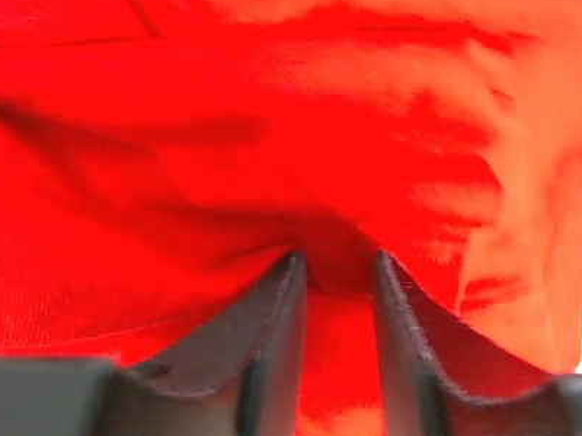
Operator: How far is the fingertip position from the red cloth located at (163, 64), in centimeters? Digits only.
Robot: 6.5
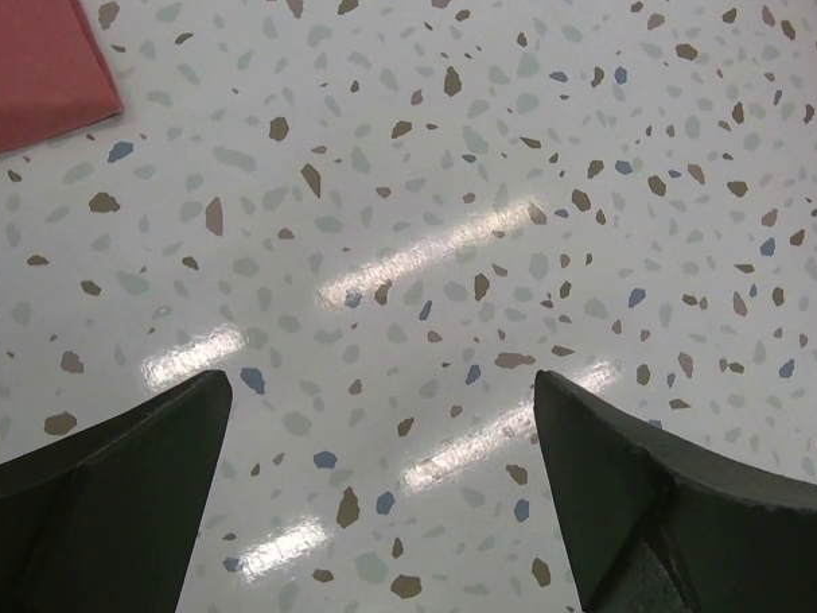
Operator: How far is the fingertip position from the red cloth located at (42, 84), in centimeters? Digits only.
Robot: 33.3
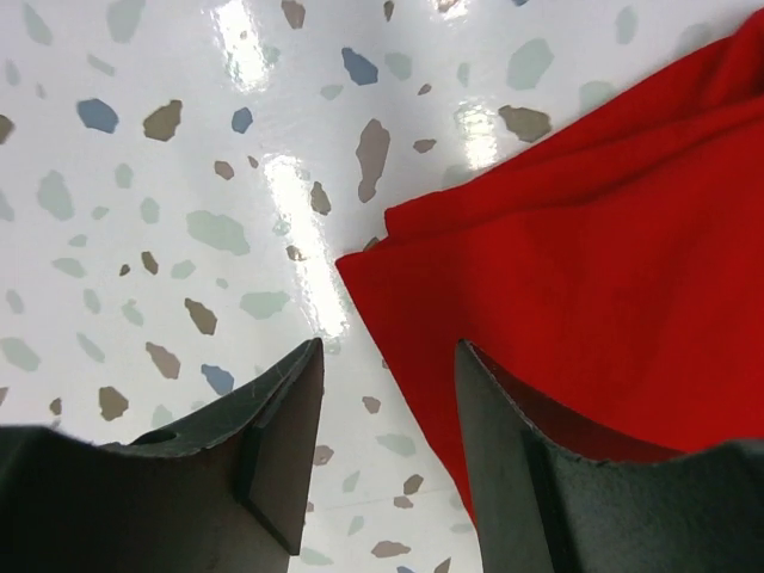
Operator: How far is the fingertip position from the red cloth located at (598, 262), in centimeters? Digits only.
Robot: 9.1
